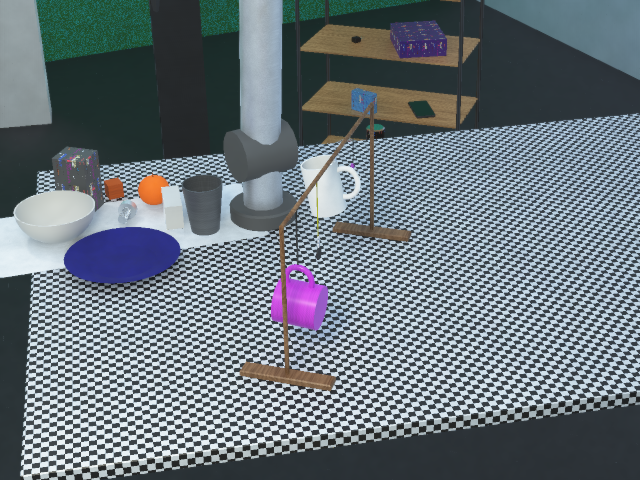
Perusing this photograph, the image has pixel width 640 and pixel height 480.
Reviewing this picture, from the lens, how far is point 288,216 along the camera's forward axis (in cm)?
180.6

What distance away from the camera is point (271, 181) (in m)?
2.364

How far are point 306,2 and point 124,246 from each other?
4.202 meters

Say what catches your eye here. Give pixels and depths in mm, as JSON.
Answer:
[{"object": "mug", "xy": [300, 300], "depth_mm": 1887}, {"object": "plate", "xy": [122, 255], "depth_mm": 2297}]

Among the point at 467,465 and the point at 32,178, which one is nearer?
the point at 467,465

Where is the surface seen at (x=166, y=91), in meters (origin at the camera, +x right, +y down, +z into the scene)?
(-0.576, -0.557, 4.307)

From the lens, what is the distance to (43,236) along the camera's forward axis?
7.560 feet

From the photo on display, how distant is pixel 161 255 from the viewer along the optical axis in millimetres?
2286

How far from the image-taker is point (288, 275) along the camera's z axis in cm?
190.3

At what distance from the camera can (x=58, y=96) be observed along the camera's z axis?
5402 millimetres

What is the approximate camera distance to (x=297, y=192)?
2.543 meters

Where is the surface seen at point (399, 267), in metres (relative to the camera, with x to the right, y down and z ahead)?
(0.155, 0.054, 2.240)

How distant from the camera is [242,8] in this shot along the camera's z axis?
2176mm

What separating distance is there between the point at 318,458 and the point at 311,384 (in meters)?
1.193

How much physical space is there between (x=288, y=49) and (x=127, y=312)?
397.4 cm

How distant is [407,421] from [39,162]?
3.263 meters

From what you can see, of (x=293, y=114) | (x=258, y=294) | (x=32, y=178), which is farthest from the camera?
(x=293, y=114)

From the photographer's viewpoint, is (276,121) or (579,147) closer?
(276,121)
